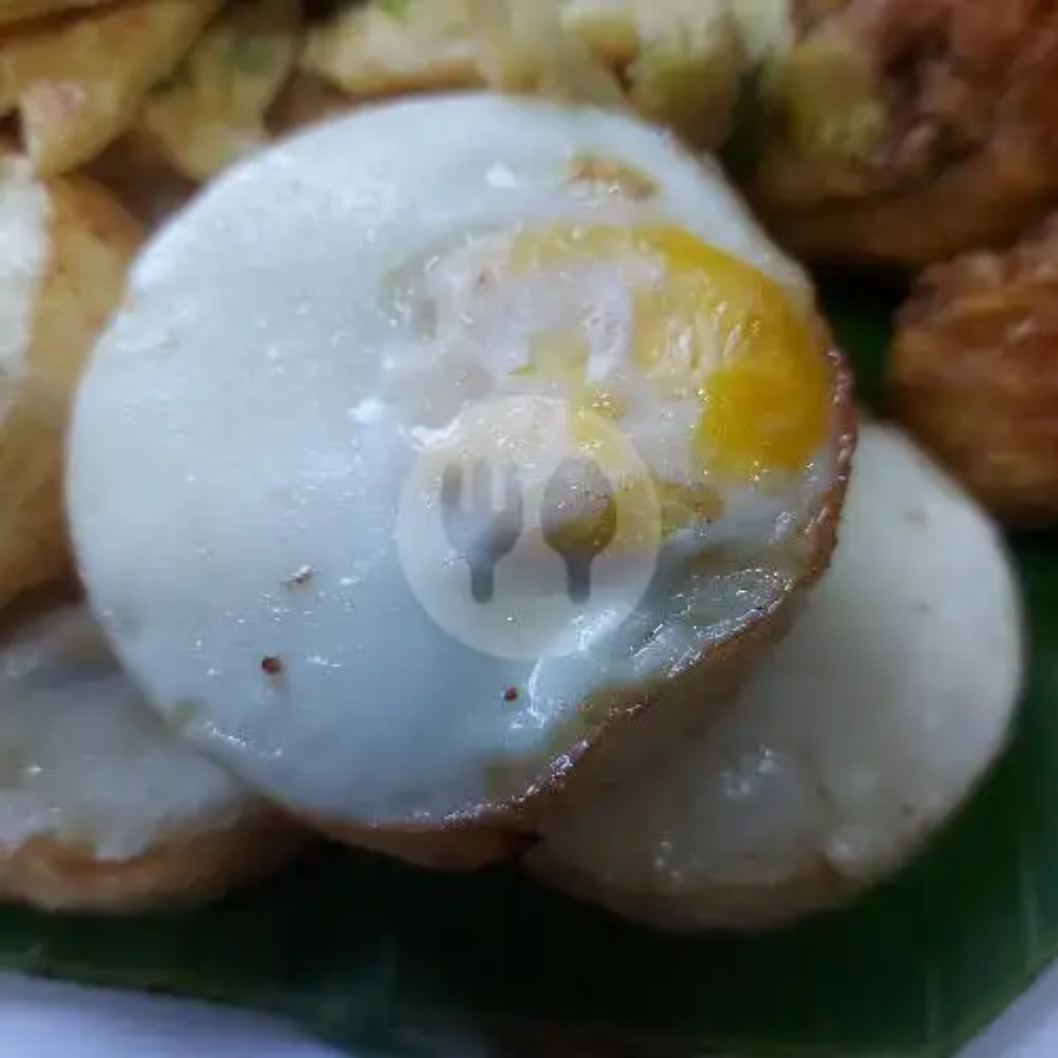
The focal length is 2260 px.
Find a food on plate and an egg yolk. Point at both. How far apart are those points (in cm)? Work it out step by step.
Food on plate: pixel (384, 481), depth ≈ 21.7 cm
Egg yolk: pixel (697, 343), depth ≈ 21.0 cm
Difference across the image ≈ 3.2 cm
Depth difference = 21.7 - 21.0 = 0.7 cm
Straight-line distance = sqrt(difference across the image^2 + depth difference^2) = sqrt(3.2^2 + 0.7^2) = 3.3 cm
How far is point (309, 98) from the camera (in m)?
0.255
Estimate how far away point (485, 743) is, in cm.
21.3
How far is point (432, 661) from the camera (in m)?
0.215
